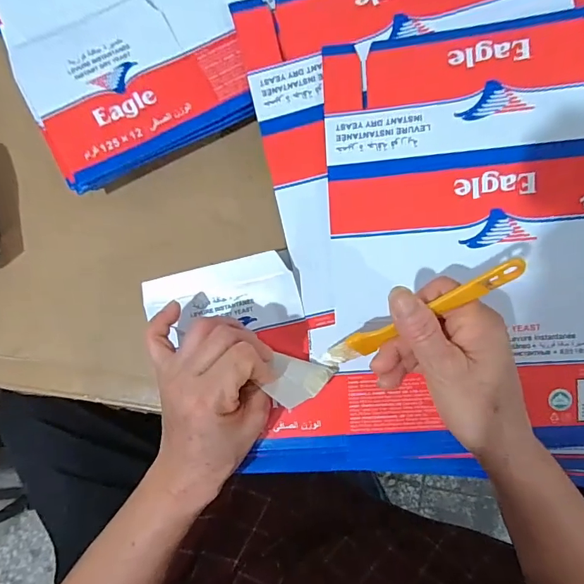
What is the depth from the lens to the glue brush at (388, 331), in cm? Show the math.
Edge pixels: (318, 363), (526, 264)
Physical size parallel to the image plane ≈ 14.2 cm
Size in the image = √((526 − 318)² + (363 − 264)²) = 230 px
Focal length ≈ 440 px
Depth = focal length × physical size ÷ size in the image = 440 × 14.2 ÷ 230 = 27.2 cm
